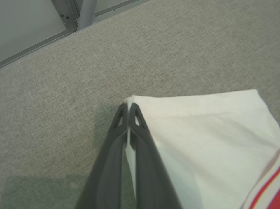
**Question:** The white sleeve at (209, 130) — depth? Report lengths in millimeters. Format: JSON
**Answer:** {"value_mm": 127}

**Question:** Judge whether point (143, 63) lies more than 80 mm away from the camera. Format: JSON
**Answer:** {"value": true}

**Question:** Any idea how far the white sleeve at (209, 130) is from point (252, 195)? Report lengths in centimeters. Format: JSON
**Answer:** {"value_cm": 5.6}

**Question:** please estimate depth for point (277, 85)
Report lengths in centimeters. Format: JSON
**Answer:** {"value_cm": 15.5}

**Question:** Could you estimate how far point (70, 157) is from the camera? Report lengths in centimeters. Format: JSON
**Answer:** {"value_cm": 10.7}

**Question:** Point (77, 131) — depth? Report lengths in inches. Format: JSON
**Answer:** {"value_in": 4.4}

